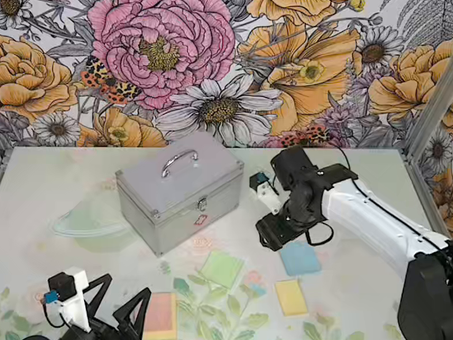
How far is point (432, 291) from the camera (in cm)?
49.8
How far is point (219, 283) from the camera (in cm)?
97.5
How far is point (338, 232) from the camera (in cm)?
107.2
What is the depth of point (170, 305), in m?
0.94
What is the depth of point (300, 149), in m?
0.78
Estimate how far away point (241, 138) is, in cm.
125.8
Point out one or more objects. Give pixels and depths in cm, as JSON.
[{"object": "clear glass bowl", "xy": [101, 224], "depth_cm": 108.0}]
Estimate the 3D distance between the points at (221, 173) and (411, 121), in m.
0.61
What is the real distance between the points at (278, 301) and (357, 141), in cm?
58.1
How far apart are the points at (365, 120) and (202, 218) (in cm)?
55.4
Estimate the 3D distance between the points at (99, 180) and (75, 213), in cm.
11.5
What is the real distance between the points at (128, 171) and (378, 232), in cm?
56.4
